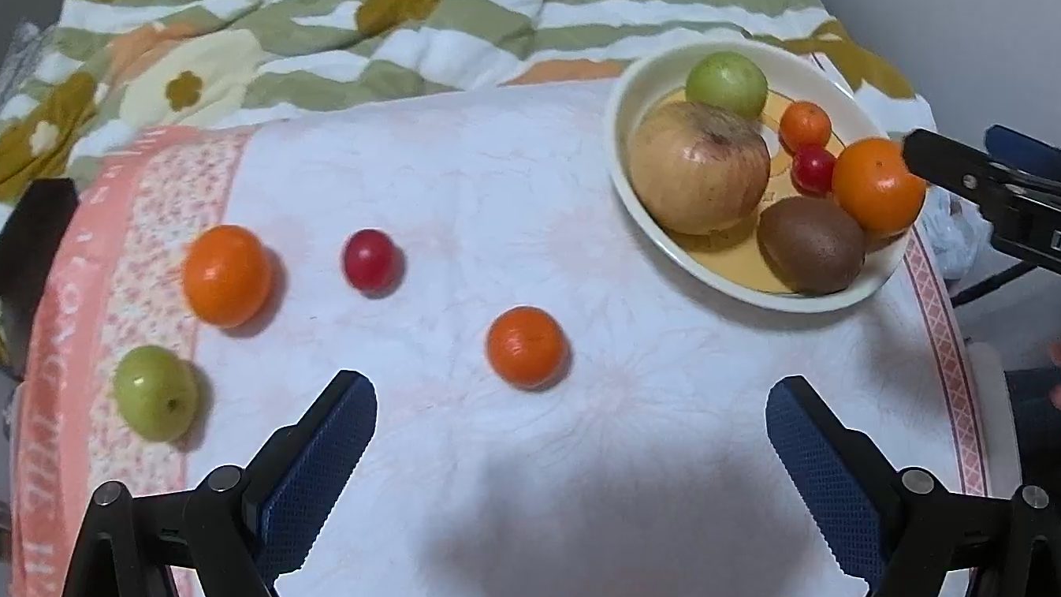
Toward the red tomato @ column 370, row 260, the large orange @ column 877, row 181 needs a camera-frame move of 269 mm to the left, 42 mm down and 8 mm forward.
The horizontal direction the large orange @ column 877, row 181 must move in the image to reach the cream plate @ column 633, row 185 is left.
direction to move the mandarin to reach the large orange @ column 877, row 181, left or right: right
